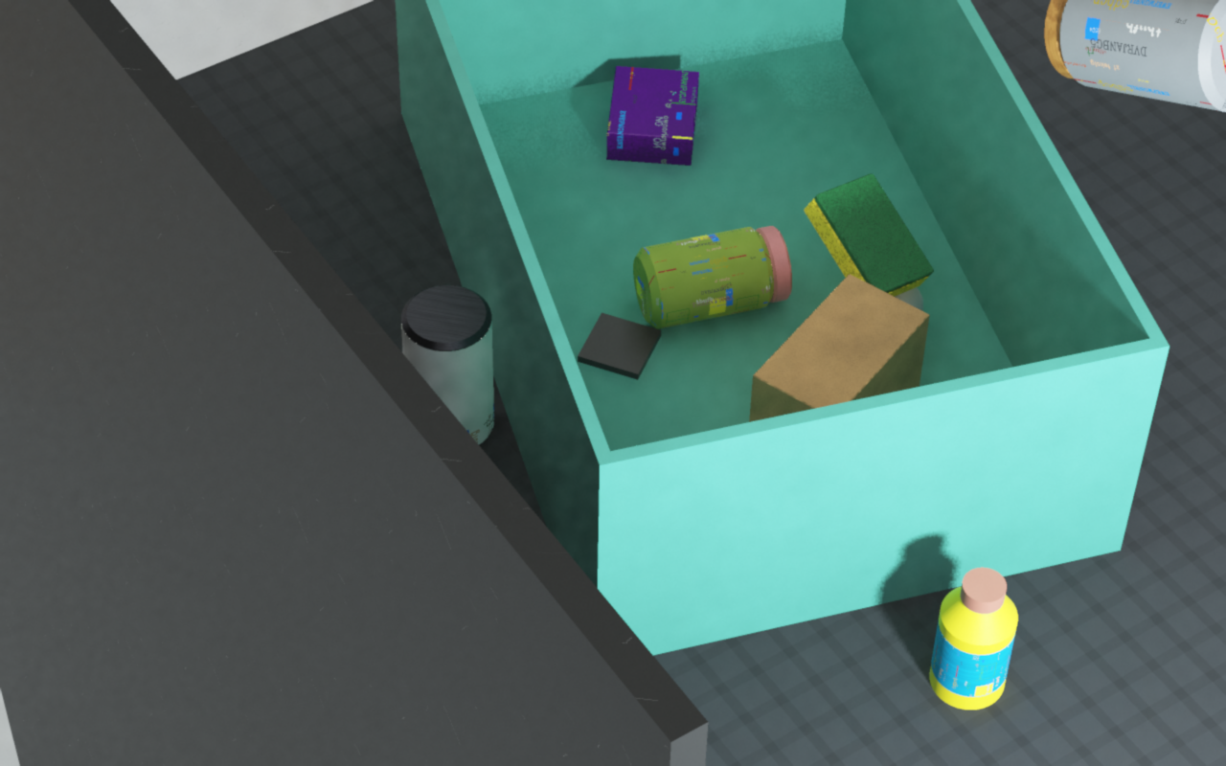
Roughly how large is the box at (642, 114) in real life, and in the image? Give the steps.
True span ≈ 7.0 cm
Edge pixels: (610, 112), (694, 118)
Apparent span = √((694 − 610)² + (118 − 112)²) = 84 px
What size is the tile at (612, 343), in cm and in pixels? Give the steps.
True span ≈ 5.1 cm
Edge pixels: (588, 336), (650, 355)
Apparent span = √((650 − 588)² + (355 − 336)²) = 65 px
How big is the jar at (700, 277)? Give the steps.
True span ≈ 12.1 cm
Edge pixels: (636, 290), (789, 261)
Apparent span = √((789 − 636)² + (290 − 261)²) = 156 px
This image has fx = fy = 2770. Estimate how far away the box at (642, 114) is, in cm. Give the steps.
Depth = focal length × true span / apparent span = 2770 × 7.0 / 84 = 230.8 cm
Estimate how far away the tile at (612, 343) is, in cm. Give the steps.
Depth = focal length × true span / apparent span = 2770 × 5.1 / 65 = 217.3 cm
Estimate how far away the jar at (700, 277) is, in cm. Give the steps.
Depth = focal length × true span / apparent span = 2770 × 12.1 / 156 = 214.9 cm
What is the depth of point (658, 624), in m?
1.938
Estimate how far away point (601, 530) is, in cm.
184.2
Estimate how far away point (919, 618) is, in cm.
198.9
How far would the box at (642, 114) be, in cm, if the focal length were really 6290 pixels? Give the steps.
Depth = focal length × true span / apparent span = 6290 × 7.0 / 84 = 524.2 cm
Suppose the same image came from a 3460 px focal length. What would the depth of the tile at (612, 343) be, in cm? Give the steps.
Depth = focal length × true span / apparent span = 3460 × 5.1 / 65 = 271.5 cm
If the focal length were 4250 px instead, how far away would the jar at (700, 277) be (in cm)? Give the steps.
Depth = focal length × true span / apparent span = 4250 × 12.1 / 156 = 329.6 cm
